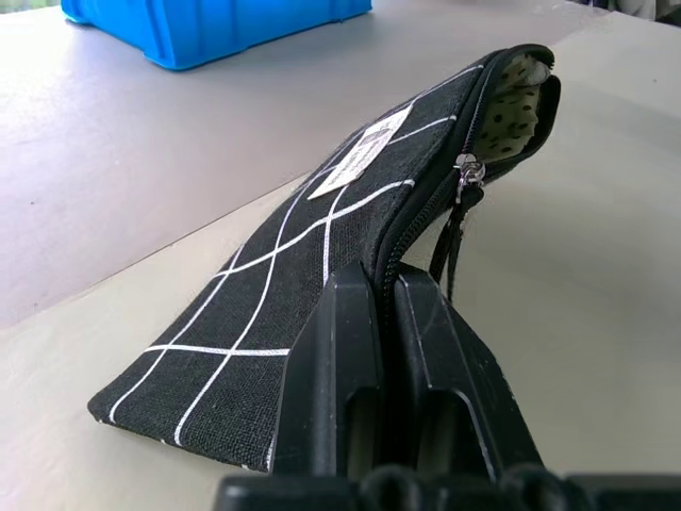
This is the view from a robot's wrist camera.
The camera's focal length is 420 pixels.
How far away from the viewer does the spot at pixel column 101, row 449 sit in centimetres?
About 13.3 cm.
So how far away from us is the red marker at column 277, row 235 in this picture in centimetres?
I can't spot any red marker.
From where this photo was taken, how far away is the grid pouch at column 318, row 266 in centimetres?
Somewhere near 12.3 cm.
How far into the scene is the spot at pixel column 37, row 254, counting from the camera in centimetres?
18.6 cm from the camera.
Which is at less depth: the zipper slider at column 466, row 170 or the spot at pixel column 125, row 447?
Closer: the zipper slider at column 466, row 170
